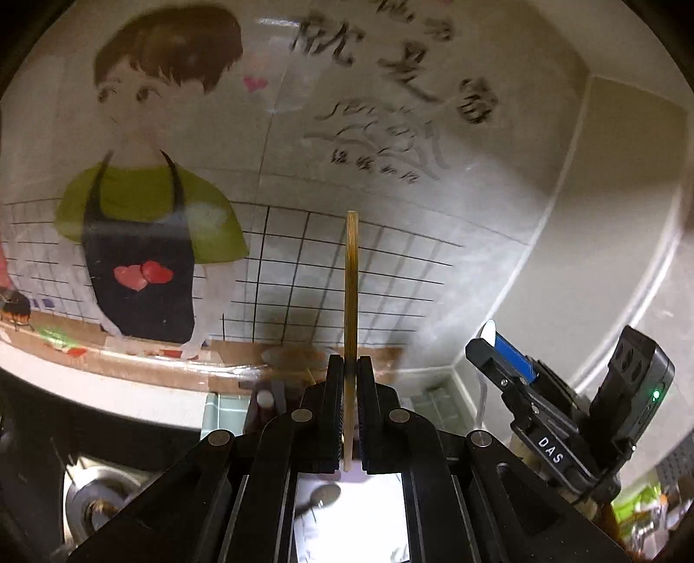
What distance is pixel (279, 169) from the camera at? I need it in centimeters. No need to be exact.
Around 22 cm.
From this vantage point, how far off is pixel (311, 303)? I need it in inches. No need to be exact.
Depth: 13 in.
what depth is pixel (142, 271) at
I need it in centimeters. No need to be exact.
24 cm, roughly.
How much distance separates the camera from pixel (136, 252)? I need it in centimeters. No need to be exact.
That's 23 cm.
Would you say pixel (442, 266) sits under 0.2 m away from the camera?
no
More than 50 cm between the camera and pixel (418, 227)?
no
